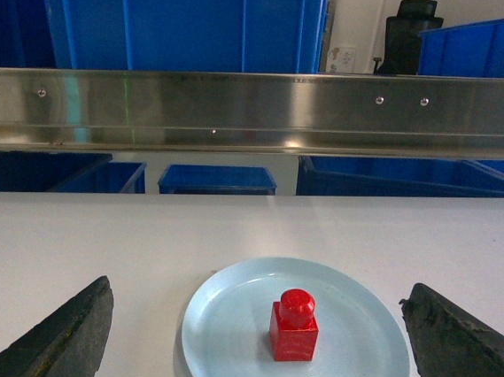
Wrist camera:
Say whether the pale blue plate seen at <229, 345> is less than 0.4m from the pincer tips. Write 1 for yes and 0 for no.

1

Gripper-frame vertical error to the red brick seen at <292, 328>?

down by 0.149m

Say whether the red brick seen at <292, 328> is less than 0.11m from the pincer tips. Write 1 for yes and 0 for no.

0

